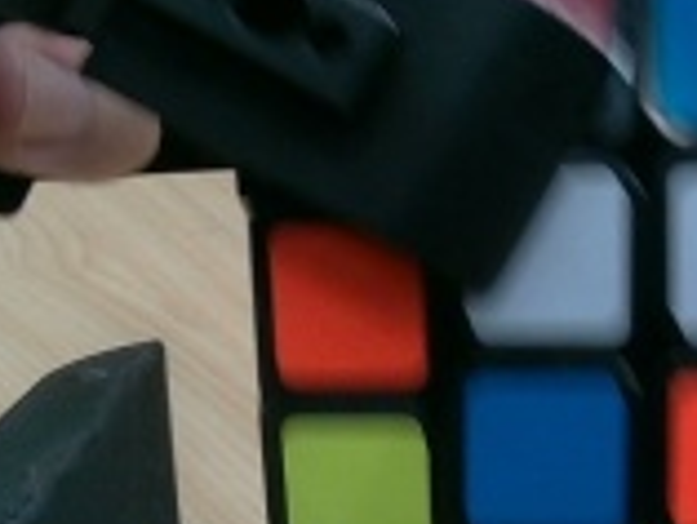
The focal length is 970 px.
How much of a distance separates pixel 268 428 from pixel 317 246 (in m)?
0.016

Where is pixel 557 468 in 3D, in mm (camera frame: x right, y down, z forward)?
(16, 16, 71)

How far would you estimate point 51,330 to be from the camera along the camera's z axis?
1.232ft

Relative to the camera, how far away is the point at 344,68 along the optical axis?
6.2 centimetres

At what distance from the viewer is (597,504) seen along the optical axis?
0.071 m

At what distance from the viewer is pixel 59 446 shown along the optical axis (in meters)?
0.091

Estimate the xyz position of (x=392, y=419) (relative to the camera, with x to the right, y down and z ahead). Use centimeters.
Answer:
(0.4, 1.2, 7.4)

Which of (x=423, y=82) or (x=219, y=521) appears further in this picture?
(x=219, y=521)

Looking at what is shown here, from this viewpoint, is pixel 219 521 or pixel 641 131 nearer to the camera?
pixel 641 131

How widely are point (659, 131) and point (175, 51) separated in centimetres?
3.4

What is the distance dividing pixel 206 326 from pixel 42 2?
1.125 feet

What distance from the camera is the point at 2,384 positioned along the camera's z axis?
1.105ft

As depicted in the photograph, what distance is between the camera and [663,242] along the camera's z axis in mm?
69

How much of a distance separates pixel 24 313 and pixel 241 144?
1.116 ft

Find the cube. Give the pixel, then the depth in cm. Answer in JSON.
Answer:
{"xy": [561, 313], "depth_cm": 6.9}

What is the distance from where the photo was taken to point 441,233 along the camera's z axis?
6.4 centimetres

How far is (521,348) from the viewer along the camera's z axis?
0.232 feet
